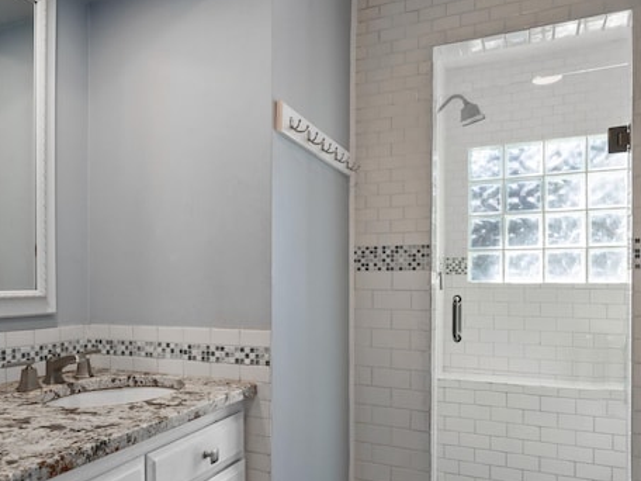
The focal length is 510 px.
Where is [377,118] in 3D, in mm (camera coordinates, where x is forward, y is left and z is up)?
(2484, -268, 583)

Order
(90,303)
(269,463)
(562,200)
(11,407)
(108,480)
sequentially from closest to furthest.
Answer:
1. (108,480)
2. (11,407)
3. (269,463)
4. (90,303)
5. (562,200)

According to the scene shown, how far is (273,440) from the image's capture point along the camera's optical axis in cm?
169

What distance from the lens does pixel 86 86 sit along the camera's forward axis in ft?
6.63

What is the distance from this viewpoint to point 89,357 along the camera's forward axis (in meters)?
1.89

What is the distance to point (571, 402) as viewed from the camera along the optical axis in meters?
2.41

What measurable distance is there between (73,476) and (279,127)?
120 cm

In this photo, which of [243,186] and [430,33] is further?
[430,33]

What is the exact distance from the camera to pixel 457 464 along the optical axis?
2402 millimetres

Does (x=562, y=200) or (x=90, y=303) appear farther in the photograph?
(x=562, y=200)

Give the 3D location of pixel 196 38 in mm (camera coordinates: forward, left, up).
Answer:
(1850, 458, 739)

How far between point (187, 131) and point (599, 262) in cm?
183

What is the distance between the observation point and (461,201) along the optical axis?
2461mm

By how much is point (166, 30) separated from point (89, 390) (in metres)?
1.34

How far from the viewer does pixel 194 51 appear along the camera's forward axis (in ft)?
6.06

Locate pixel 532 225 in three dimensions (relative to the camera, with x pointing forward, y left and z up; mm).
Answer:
(2429, -968, 67)

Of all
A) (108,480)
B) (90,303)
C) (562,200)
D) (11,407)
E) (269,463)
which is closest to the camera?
(108,480)

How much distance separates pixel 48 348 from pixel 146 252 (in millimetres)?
492

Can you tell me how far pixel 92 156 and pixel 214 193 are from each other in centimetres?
62

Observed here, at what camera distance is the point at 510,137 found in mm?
2430

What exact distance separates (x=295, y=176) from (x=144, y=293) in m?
0.72

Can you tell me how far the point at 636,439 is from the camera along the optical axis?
2.04 m

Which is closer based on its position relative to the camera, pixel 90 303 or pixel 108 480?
pixel 108 480
